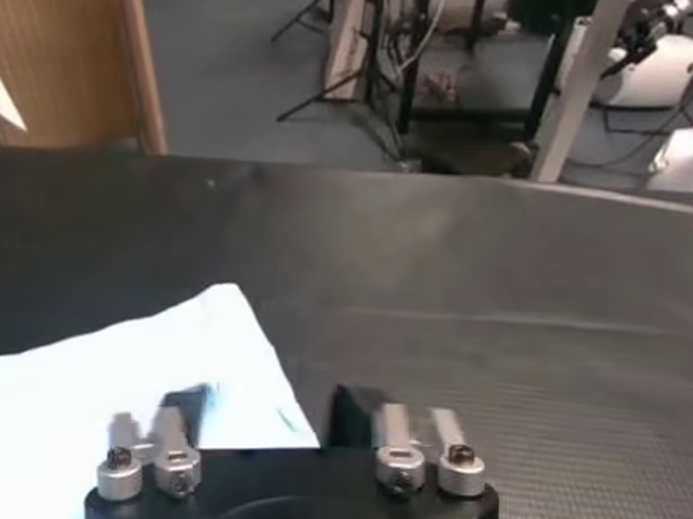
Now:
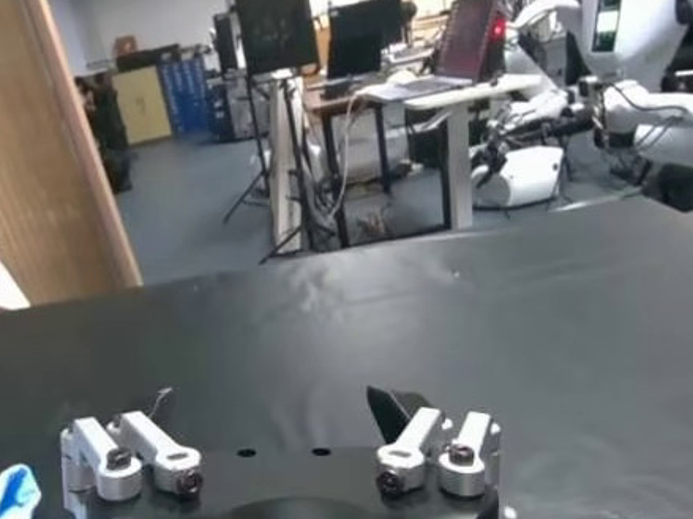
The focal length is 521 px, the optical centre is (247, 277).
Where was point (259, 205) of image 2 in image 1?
[316, 31]
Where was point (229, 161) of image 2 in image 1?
out of view
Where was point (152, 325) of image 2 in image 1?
[118, 248]
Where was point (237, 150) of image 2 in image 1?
out of view
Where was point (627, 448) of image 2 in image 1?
out of view
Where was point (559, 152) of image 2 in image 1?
out of view
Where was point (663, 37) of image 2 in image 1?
out of view
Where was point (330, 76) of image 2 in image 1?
out of view
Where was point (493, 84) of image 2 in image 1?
out of view
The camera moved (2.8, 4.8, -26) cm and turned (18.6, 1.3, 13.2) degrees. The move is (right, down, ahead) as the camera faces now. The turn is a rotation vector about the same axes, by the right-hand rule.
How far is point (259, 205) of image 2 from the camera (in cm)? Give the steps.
In image 1: (316, 31)
Lens distortion: small
With the camera's turn undone = (316, 31) rotated by (-18.6, -1.3, -13.2) degrees = (264, 208)
Shift in x = 264 - 259 = 5 px, too small to triangulate
Depth ≈ 379.0 cm
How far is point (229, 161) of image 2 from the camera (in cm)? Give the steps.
In image 1: out of view, so can't triangulate
Depth ≈ 529.1 cm
